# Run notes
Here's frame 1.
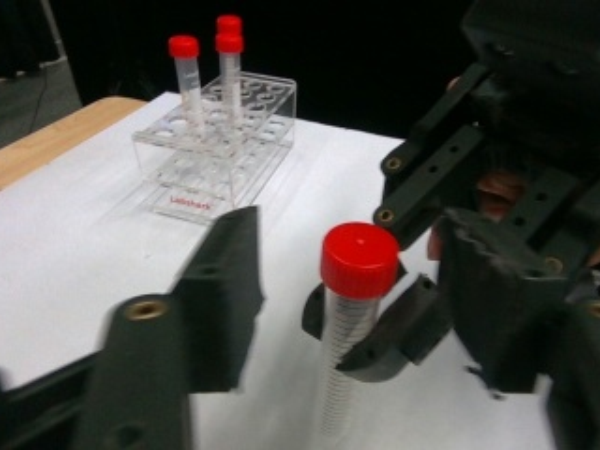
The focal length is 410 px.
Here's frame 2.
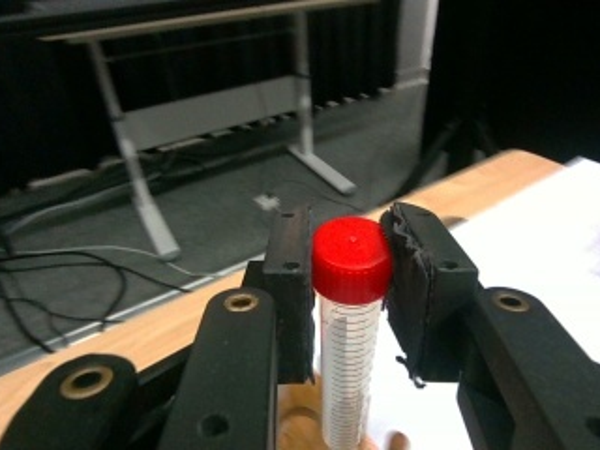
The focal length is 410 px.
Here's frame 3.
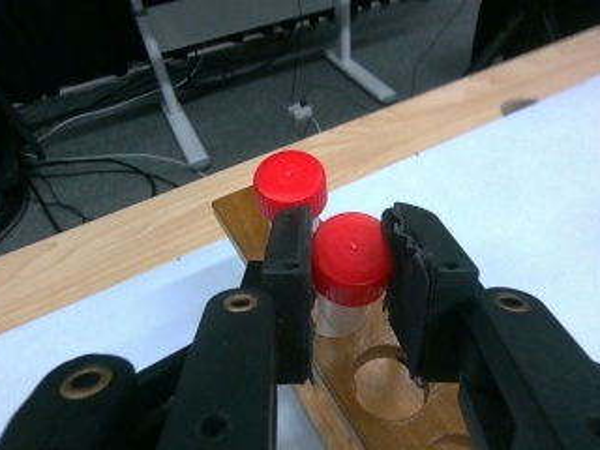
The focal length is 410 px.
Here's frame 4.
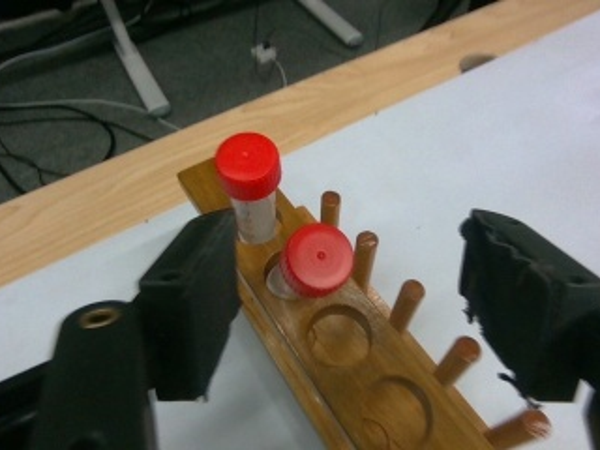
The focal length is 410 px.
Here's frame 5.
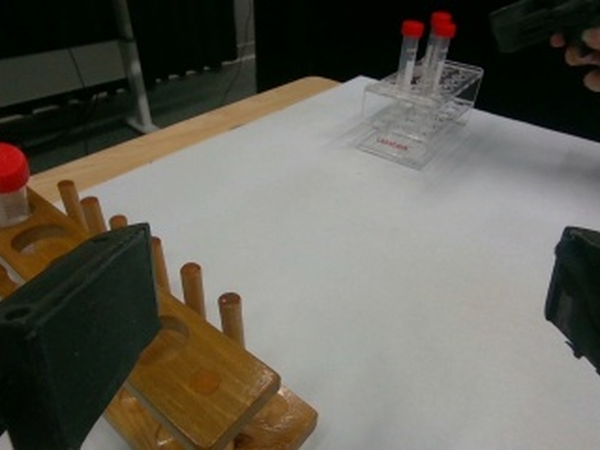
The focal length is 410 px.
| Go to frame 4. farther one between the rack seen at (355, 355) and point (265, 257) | point (265, 257) |
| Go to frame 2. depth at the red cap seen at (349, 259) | 90 mm |
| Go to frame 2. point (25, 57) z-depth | 1631 mm |
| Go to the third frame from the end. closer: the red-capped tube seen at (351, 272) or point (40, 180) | the red-capped tube seen at (351, 272) |
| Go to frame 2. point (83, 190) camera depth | 1820 mm |
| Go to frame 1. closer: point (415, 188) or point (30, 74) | point (415, 188) |
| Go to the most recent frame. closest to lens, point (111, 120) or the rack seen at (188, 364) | the rack seen at (188, 364) |
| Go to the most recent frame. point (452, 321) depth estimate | 271 mm |
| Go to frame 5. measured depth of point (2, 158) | 178 mm |
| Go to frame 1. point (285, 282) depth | 298 mm |
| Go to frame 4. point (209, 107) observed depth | 1331 mm |
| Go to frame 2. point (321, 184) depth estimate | 1746 mm |
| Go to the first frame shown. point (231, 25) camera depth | 366 mm |
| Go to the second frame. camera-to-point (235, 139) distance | 2188 mm |
